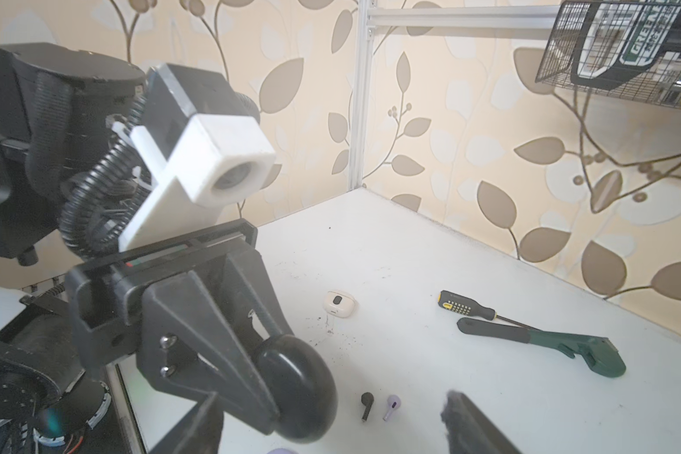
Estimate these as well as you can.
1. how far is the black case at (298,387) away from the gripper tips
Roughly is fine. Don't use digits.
Four centimetres
